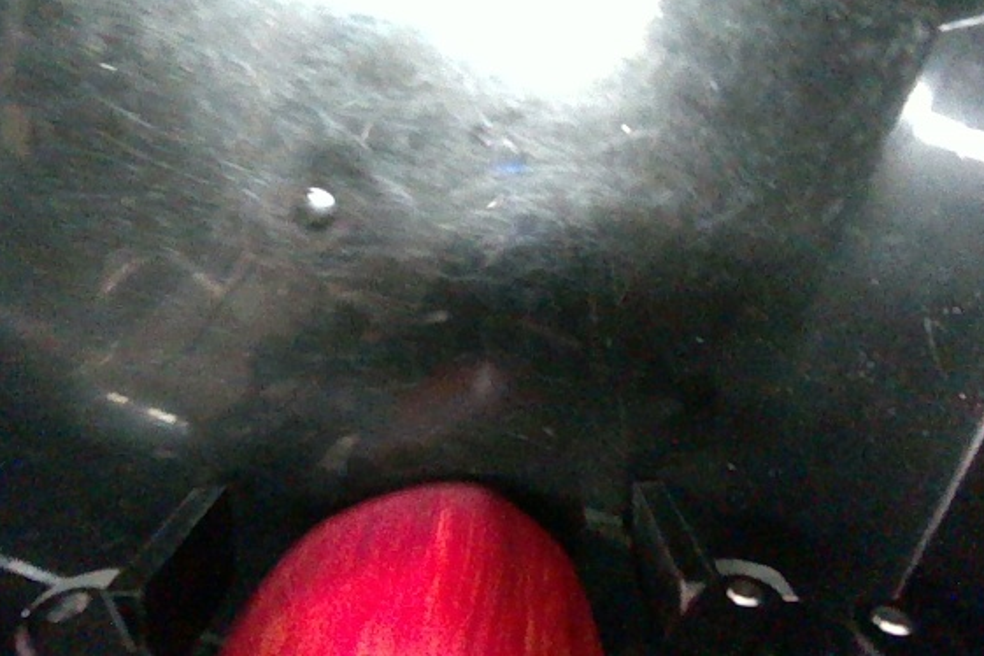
How far is the red apple from the end of the gripper fingers? No need to be exact.
approximately 5 centimeters
